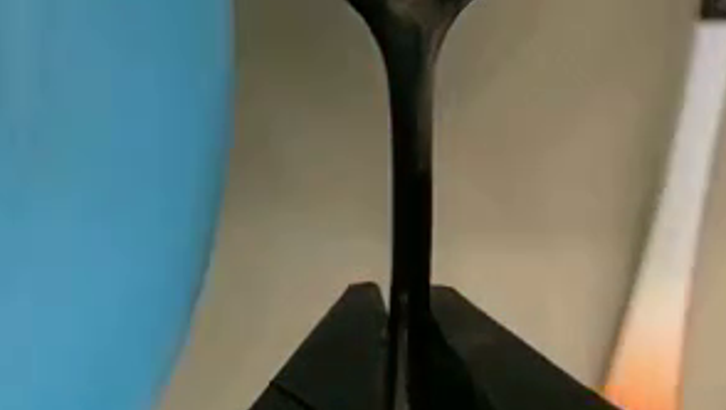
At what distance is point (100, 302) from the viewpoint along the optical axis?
0.152m

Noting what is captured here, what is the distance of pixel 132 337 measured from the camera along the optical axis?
0.156 metres

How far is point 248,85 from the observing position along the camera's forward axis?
0.422ft

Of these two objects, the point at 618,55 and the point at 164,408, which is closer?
the point at 618,55

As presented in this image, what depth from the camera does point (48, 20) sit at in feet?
0.412

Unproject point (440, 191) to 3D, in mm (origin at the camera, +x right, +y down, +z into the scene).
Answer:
(13, -2, 134)

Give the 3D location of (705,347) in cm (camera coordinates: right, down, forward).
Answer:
(6.0, 2.5, 14.2)

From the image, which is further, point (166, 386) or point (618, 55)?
point (166, 386)

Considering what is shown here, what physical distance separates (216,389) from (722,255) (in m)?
0.097

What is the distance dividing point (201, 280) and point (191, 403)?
32 millimetres

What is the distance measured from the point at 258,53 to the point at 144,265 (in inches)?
1.87

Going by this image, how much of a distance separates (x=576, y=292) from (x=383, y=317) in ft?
0.187

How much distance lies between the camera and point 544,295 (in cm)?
14.1

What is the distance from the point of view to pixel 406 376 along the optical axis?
0.336 ft

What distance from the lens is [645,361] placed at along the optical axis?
0.473 feet

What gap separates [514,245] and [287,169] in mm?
40

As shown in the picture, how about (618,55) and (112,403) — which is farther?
(112,403)

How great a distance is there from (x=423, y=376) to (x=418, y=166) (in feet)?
0.087

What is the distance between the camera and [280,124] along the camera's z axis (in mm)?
131

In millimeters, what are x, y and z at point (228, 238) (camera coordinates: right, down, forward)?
(-24, 6, 144)

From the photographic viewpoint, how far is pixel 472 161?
5.13 inches
